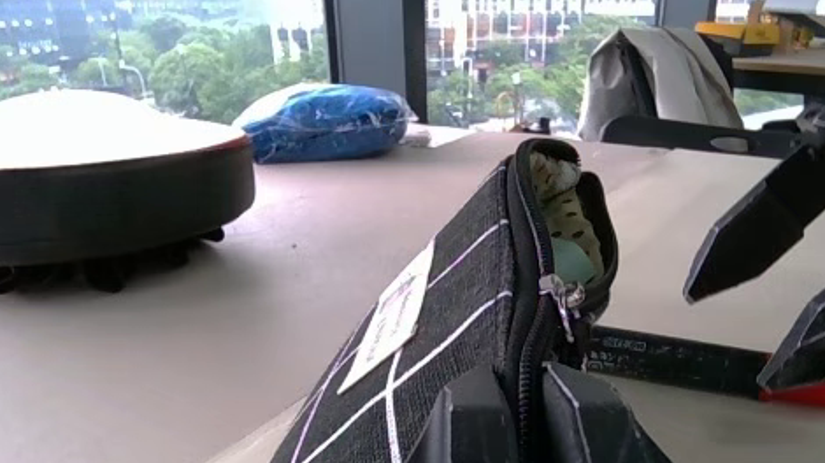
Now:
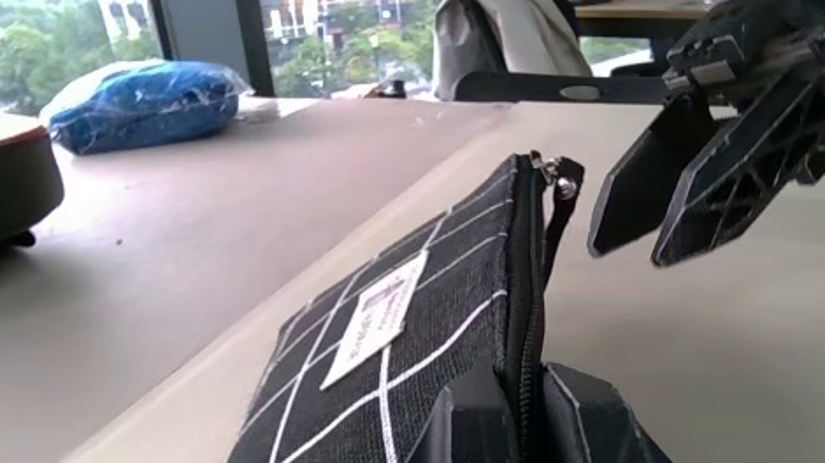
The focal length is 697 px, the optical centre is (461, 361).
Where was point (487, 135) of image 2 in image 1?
[640, 179]
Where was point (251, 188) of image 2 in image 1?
[414, 208]
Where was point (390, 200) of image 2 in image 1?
hidden
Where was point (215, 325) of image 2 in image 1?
hidden
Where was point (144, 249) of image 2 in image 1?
[317, 255]
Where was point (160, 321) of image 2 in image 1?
[333, 324]
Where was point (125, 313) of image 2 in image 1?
[301, 312]
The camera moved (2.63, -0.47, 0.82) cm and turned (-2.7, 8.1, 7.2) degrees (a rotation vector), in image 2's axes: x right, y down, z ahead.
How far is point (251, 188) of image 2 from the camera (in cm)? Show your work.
In image 1: (414, 208)
Lens distortion: small
With the camera's turn undone = (414, 208) rotated by (2.7, -8.1, -7.2) degrees = (291, 183)
Shift in x = 291 − 251 = 40 px
Pixels from centre = 291 − 461 = -170 px
Depth = (focal length × move right − pixels from centre × move ahead) / shift = (697 × 2.63 − (-170) × 0.82) / 40 = (1833.11 − (-139.4)) / 40 = 1972.51 / 40 = 49.3 cm
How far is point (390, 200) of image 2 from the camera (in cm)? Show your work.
In image 1: hidden, so can't triangulate
Depth by eye ≈ 44.8 cm
